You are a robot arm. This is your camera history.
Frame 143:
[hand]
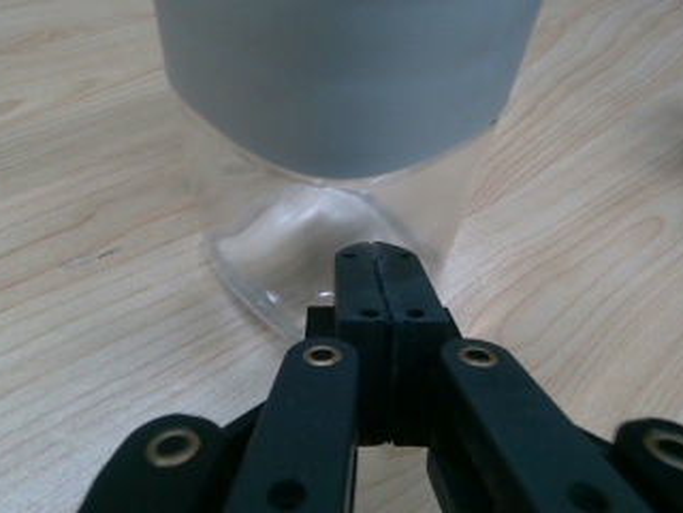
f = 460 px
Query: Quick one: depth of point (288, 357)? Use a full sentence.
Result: The z-distance from the camera to point (288, 357) is 0.075 m.
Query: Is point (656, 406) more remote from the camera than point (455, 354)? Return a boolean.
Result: true
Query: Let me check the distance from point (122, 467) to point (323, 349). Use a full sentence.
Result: The distance of point (122, 467) from point (323, 349) is about 0.035 m.
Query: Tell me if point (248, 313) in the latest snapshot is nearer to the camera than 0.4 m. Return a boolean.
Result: true
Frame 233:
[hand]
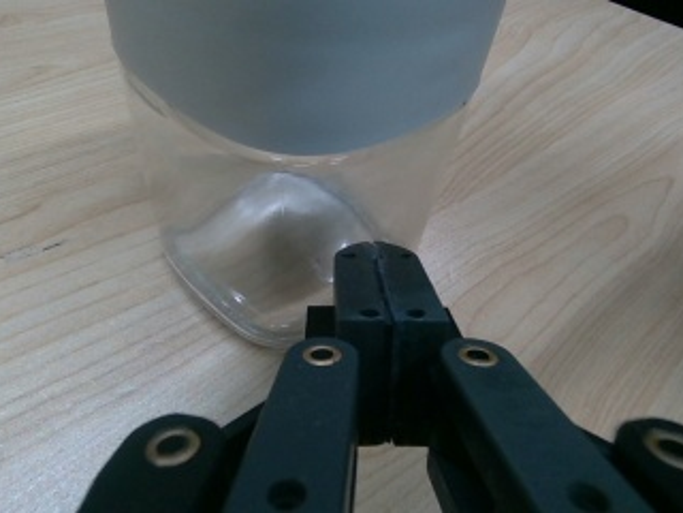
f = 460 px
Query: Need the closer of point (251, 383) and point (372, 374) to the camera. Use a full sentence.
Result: Weighing point (251, 383) against point (372, 374) for camera distance, the nearer is point (372, 374).
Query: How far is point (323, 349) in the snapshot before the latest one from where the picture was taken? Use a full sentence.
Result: The z-distance from the camera to point (323, 349) in the snapshot before the latest one is 0.078 m.
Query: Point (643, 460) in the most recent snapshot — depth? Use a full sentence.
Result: The distance from the camera to point (643, 460) in the most recent snapshot is 0.055 m.
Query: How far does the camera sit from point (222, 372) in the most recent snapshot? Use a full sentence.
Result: Measured from the camera, point (222, 372) in the most recent snapshot is 0.194 m away.
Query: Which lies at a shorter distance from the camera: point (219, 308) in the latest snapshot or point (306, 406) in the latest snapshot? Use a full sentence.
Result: Comparing point (219, 308) in the latest snapshot with point (306, 406) in the latest snapshot, the nearer to the camera is point (306, 406) in the latest snapshot.
